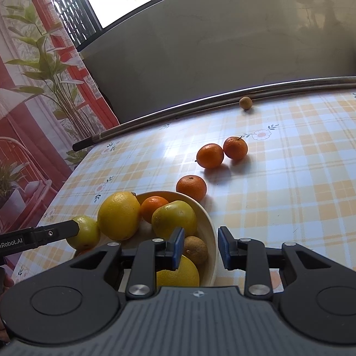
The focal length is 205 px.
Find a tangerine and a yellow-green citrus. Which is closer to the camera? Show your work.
Tangerine: pixel (191, 187), depth ≈ 24.2 cm
Yellow-green citrus: pixel (174, 219), depth ≈ 19.1 cm
Compare the depths: 19.1 < 24.2
Closer to the camera: yellow-green citrus
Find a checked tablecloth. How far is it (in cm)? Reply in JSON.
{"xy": [323, 191], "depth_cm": 19.7}
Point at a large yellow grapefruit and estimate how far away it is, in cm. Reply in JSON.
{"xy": [118, 215], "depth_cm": 22.1}
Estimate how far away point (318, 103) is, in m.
0.325
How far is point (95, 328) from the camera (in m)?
0.036
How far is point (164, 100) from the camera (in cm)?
152.4
